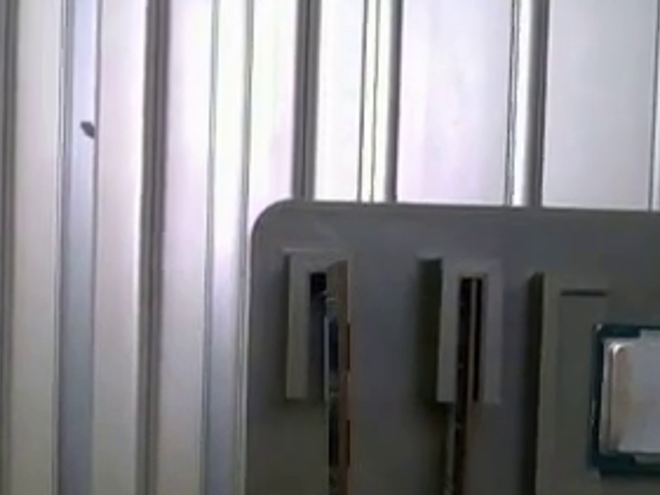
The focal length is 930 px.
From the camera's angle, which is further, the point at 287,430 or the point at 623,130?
the point at 623,130

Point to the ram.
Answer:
(334, 463)

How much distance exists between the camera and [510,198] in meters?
0.255

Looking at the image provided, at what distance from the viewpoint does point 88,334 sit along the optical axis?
24.4 cm

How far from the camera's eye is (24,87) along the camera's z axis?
9.69 inches

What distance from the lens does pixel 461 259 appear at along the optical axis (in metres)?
0.224

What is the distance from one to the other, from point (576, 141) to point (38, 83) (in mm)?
144

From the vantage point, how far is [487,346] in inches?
8.79

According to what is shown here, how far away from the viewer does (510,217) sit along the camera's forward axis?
0.246 meters

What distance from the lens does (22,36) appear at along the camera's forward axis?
247 millimetres

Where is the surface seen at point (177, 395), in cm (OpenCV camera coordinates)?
(-4.1, 4.0, 24.4)

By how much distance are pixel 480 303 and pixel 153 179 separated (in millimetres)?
91

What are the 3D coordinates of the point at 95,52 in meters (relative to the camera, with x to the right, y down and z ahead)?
(-0.062, -0.051, 0.249)

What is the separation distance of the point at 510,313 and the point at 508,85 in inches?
2.43

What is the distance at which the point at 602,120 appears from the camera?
25.9cm

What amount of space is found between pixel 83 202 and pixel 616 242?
0.140m
